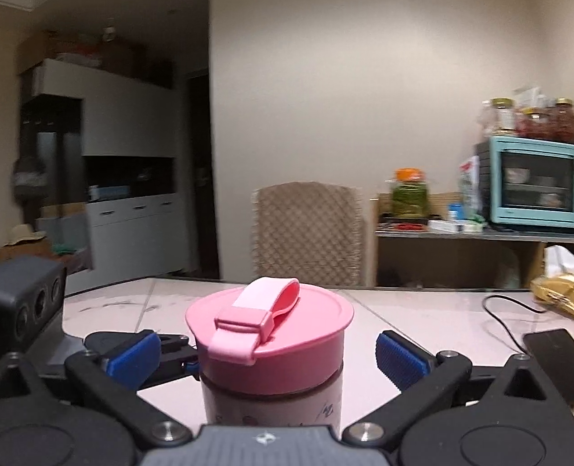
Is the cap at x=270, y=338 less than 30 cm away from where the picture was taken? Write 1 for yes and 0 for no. 1
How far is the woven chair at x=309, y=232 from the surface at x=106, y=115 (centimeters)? 194.8
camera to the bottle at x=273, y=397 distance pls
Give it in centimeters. 14.4
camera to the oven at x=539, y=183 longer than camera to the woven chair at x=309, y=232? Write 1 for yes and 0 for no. 0
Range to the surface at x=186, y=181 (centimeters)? 316.6
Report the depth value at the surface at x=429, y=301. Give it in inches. 21.4
